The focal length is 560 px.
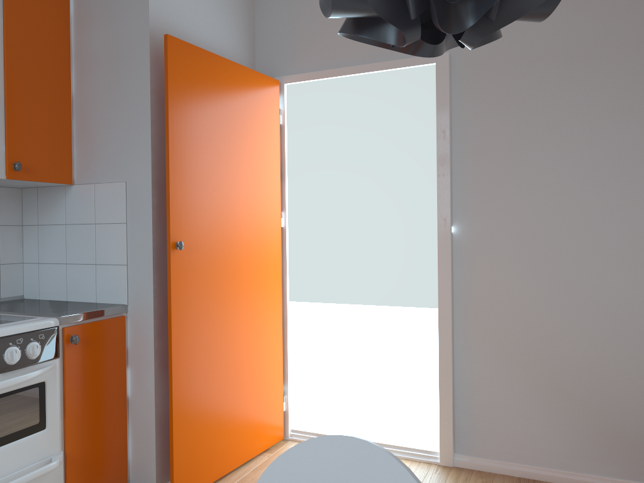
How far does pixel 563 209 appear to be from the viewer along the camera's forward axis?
8.43 ft

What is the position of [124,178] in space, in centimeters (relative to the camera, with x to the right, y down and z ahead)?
(-81, -25, 249)

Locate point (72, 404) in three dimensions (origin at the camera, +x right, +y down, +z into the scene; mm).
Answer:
(-922, 669, 2210)

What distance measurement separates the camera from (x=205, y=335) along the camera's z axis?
2.56 metres

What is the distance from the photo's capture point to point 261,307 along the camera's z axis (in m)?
2.95

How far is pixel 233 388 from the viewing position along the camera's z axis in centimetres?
274

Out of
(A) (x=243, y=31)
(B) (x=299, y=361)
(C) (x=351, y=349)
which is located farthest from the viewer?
(C) (x=351, y=349)

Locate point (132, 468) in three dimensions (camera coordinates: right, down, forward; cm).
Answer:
(-77, 104, 249)

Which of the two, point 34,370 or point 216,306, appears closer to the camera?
point 34,370

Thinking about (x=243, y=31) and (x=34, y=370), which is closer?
(x=34, y=370)

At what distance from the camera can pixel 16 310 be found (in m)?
2.34

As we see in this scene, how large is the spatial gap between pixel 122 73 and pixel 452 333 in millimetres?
1988

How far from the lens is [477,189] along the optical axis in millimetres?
2731

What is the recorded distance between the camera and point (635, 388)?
96.8 inches

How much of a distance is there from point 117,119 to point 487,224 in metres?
1.81

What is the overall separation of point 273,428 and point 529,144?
197 centimetres

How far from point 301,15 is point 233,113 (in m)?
0.80

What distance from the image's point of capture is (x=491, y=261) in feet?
8.88

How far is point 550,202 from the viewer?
259cm

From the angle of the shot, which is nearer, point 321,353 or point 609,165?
point 609,165

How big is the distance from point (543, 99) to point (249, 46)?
5.29 ft

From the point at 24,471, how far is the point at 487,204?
88.9 inches

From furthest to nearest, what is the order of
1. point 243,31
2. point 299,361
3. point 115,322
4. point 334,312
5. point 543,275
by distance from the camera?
point 334,312 → point 299,361 → point 243,31 → point 543,275 → point 115,322
